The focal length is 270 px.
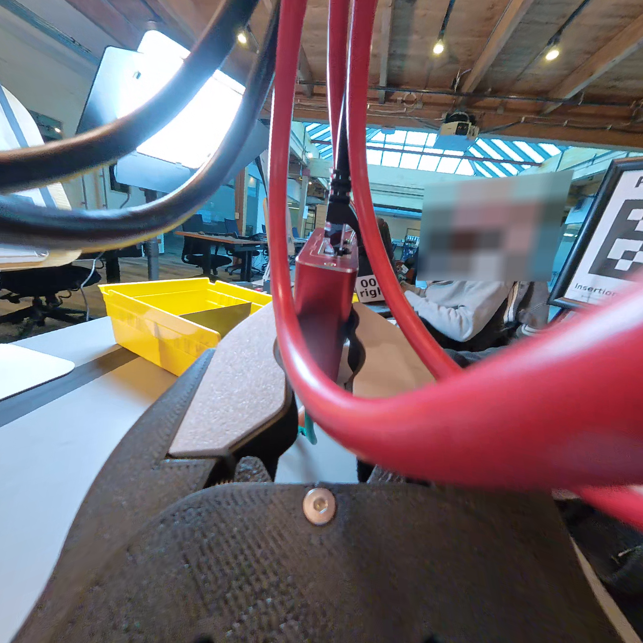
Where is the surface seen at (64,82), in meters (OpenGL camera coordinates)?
(-3.556, 3.306, -3.737)

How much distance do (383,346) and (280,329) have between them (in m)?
0.038

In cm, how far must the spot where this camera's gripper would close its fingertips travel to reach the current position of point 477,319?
93.3

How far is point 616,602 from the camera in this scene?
0.201 metres

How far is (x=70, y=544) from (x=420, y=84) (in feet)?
18.900

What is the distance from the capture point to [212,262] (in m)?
3.640

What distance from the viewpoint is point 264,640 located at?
0.119 ft

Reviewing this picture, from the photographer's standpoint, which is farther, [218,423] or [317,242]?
[317,242]

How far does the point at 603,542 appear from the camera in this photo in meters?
0.229

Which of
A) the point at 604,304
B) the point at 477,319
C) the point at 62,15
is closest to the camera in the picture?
the point at 604,304

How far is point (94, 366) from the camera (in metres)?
0.401

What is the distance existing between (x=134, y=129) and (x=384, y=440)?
0.075 m

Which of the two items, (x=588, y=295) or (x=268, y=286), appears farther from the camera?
(x=268, y=286)

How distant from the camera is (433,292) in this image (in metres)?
1.068

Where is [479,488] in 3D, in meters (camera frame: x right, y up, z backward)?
(0.033, -0.034, -0.056)

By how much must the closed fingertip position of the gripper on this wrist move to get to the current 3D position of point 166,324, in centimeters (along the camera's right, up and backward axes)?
(-21.2, -1.3, -22.6)

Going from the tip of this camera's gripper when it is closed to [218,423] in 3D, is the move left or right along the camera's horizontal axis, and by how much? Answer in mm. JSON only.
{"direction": "left", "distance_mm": 26}

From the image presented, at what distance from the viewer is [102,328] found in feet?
1.718

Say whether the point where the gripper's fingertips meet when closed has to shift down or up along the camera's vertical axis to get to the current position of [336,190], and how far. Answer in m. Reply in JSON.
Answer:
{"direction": "up", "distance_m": 0.037}

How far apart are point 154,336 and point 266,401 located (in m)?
0.399

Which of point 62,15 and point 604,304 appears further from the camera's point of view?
point 62,15

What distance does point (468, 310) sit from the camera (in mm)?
930

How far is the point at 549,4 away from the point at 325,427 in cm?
472.2

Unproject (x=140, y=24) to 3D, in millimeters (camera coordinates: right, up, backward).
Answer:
(-2525, 4148, -3770)

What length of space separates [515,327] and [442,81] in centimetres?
489.9

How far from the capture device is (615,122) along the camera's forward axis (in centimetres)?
385.0

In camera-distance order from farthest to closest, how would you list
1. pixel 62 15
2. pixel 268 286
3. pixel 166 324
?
pixel 62 15, pixel 268 286, pixel 166 324
